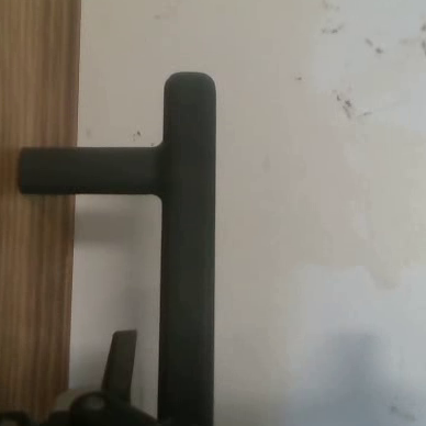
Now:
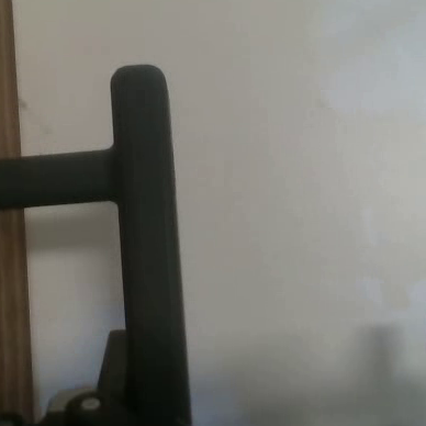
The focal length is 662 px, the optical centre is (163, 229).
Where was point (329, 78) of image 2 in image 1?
out of view
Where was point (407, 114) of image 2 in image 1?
out of view
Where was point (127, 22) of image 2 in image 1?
out of view
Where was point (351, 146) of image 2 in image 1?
out of view
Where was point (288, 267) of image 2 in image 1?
out of view
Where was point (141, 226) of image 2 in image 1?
moved
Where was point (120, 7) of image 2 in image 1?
out of view
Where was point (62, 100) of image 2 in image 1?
out of view
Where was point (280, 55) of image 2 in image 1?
out of view
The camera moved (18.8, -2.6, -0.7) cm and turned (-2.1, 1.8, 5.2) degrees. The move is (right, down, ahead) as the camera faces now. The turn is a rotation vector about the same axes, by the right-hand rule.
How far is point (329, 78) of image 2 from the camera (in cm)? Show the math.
Match in image 1: out of view, so can't triangulate
Estimated depth ≈ 23.8 cm
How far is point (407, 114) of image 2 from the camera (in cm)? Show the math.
Match in image 1: out of view, so can't triangulate
Estimated depth ≈ 23.4 cm
